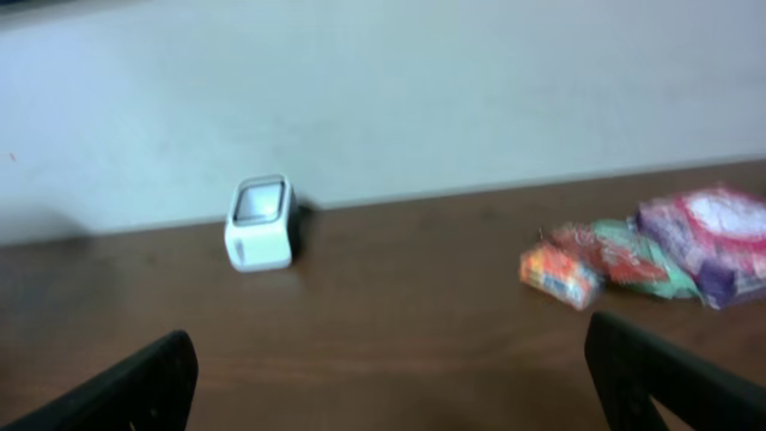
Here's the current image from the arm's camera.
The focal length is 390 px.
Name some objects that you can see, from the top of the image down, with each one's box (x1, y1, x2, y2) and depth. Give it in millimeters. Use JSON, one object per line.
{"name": "white cube device", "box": [225, 175, 297, 272], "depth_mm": 526}
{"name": "purple snack bag", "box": [637, 187, 766, 309], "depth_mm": 380}
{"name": "orange snack packet", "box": [519, 243, 601, 310], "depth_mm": 415}

